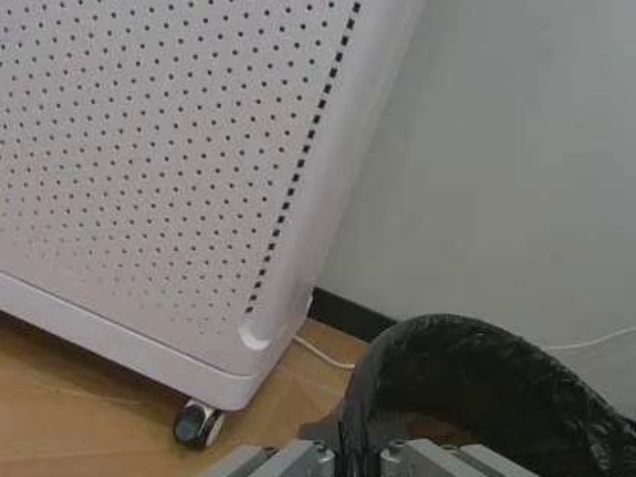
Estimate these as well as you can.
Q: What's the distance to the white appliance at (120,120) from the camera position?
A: It's roughly 56.5 cm from the lens.
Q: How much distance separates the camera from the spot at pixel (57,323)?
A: The depth is 61.9 cm.
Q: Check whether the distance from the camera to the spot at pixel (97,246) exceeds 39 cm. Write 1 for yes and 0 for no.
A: 1
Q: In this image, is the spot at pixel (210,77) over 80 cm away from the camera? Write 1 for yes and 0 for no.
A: 0
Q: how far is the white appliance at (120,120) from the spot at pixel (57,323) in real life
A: Approximately 22.2 cm.
